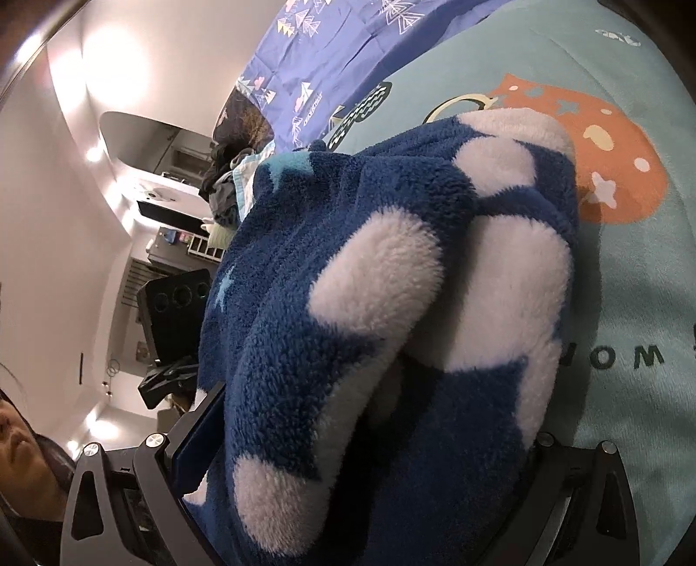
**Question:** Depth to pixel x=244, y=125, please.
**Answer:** 3.6 ft

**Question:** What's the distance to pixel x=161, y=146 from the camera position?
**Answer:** 8.1 ft

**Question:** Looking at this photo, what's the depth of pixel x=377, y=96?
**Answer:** 0.9 ft

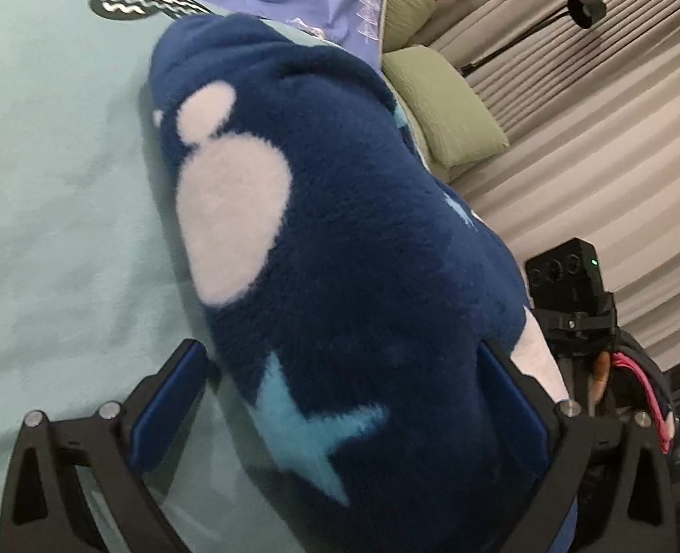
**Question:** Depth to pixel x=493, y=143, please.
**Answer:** 2.9 ft

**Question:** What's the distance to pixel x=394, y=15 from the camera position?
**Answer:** 2.8 ft

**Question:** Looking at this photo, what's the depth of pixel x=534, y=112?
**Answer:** 2.9 ft

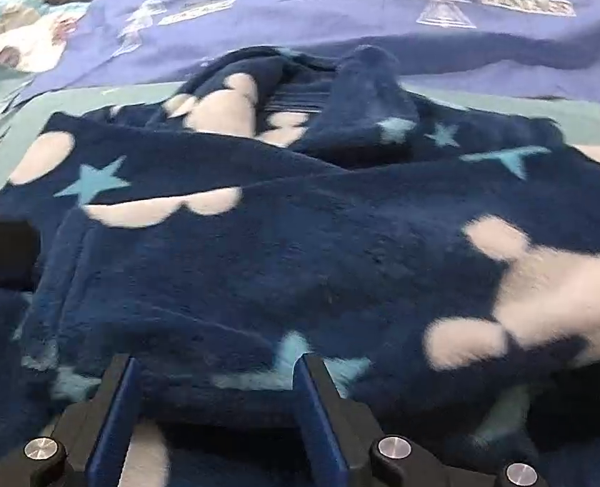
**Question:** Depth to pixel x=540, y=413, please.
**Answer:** 0.4 ft

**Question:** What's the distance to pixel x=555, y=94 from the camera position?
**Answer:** 1.7 ft

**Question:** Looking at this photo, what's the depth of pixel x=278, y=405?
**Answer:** 0.4 ft

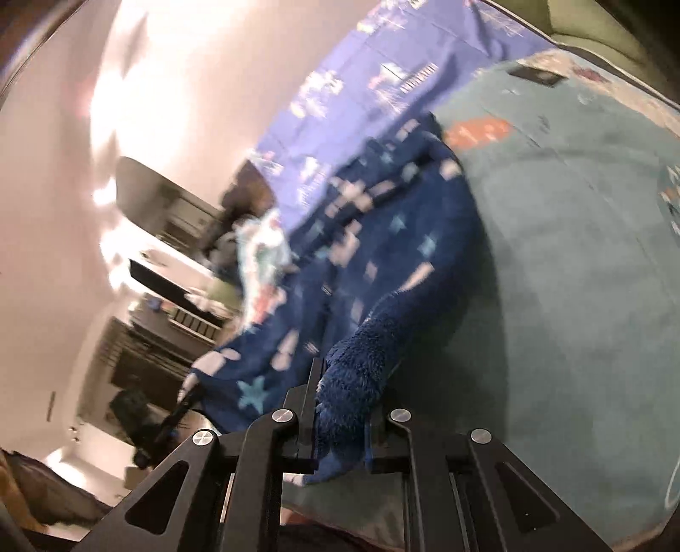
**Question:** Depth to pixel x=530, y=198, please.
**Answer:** 0.6 ft

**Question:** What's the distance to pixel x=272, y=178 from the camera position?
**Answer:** 4.5 ft

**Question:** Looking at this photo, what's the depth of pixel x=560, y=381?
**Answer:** 0.4 ft

